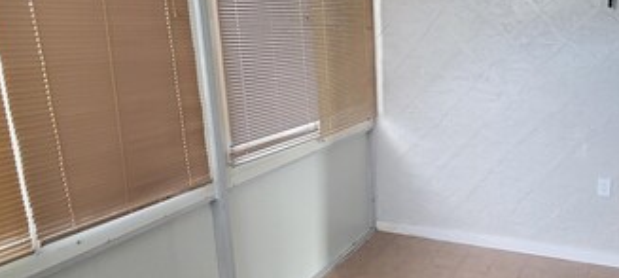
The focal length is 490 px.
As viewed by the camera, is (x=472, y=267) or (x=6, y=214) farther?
(x=472, y=267)

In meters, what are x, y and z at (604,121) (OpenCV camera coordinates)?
(1.63, -0.09, 2.49)

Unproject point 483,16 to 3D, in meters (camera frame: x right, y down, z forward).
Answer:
(1.02, -0.72, 2.71)

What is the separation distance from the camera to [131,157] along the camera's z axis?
1749 millimetres

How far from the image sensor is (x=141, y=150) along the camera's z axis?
1.77 m

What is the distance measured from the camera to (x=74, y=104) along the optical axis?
61.4 inches

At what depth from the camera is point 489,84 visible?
2790 mm

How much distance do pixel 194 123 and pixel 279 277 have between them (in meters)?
1.01

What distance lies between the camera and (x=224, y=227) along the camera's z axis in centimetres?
213

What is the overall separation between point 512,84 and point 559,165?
547 millimetres

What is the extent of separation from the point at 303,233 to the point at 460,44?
143 centimetres

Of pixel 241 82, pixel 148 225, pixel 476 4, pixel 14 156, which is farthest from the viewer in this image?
pixel 476 4

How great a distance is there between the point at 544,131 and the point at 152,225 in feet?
6.92

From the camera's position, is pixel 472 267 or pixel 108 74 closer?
pixel 108 74

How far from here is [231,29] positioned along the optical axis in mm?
2085

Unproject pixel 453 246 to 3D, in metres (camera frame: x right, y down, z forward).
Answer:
(0.94, 0.69, 3.09)

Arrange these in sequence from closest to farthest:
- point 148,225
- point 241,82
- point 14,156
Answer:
1. point 14,156
2. point 148,225
3. point 241,82

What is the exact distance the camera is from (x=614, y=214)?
258 cm

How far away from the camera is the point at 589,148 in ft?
8.41

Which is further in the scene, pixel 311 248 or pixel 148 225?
pixel 311 248

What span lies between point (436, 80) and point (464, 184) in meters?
0.69

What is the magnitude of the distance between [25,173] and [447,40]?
2234mm

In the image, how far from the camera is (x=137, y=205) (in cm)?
179
